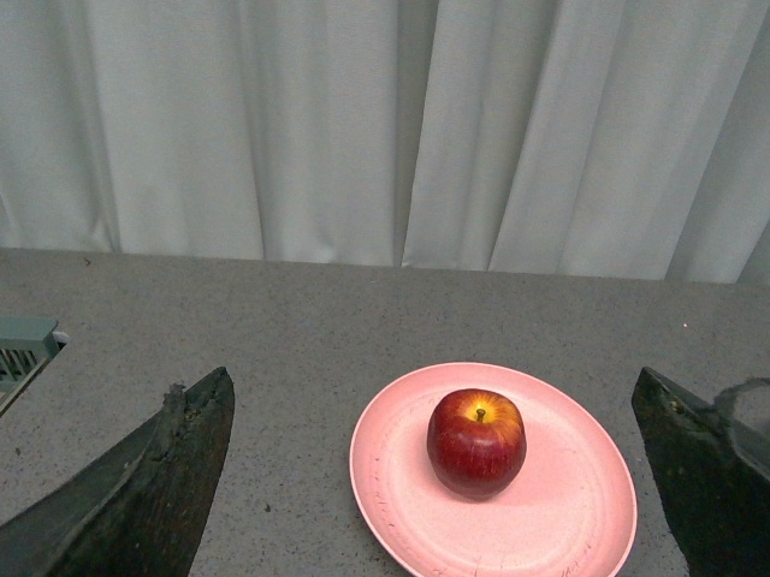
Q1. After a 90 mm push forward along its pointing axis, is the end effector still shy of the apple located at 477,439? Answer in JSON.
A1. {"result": true}

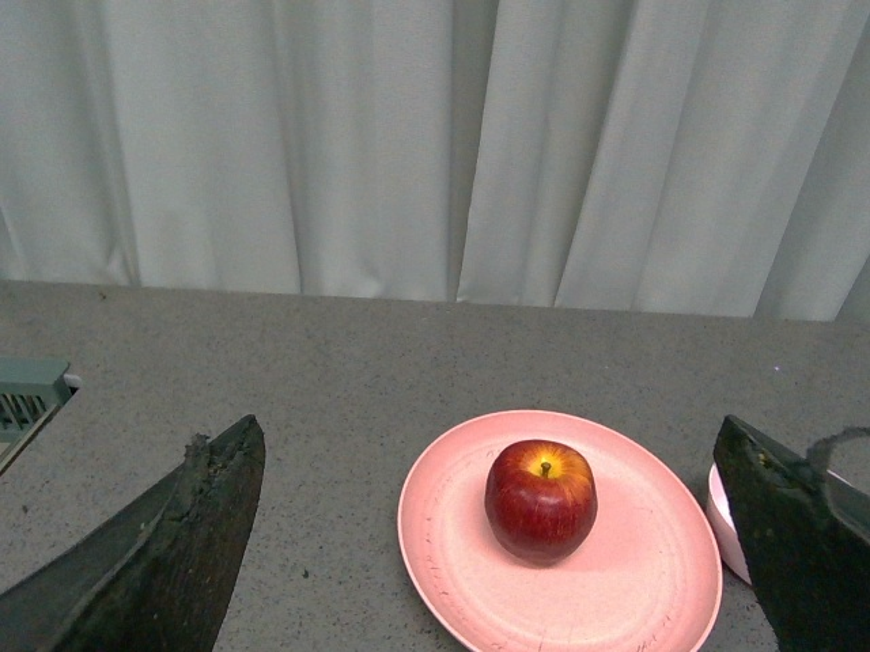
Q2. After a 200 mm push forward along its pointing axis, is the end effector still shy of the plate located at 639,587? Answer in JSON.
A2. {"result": false}

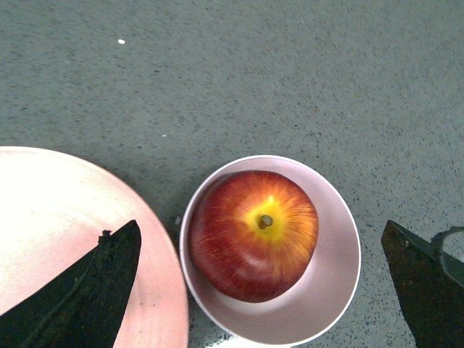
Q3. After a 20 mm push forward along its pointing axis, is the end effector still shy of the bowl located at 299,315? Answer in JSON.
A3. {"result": true}

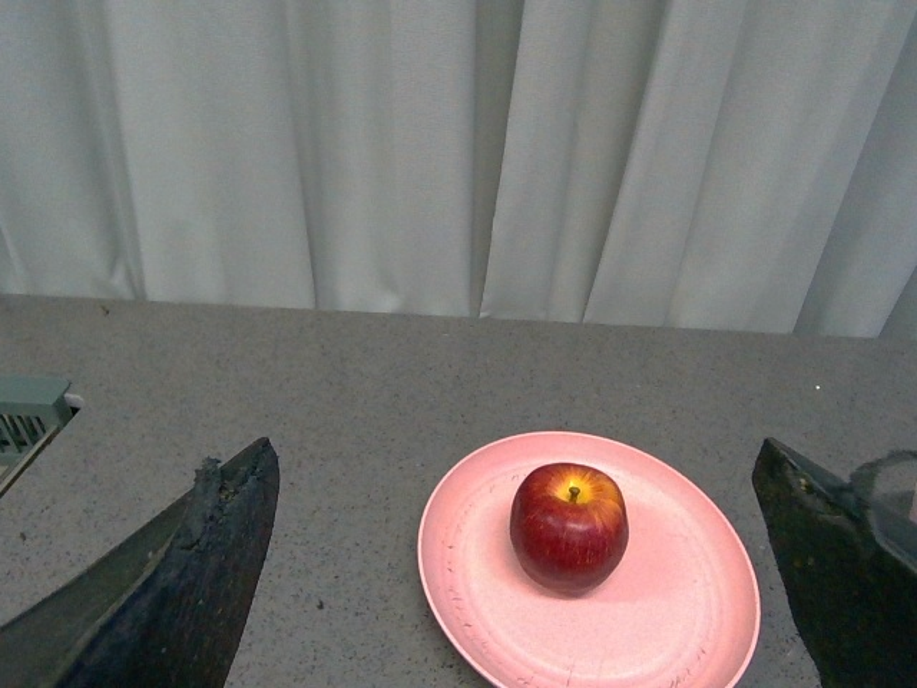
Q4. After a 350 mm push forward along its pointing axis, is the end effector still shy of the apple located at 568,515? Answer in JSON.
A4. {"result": false}

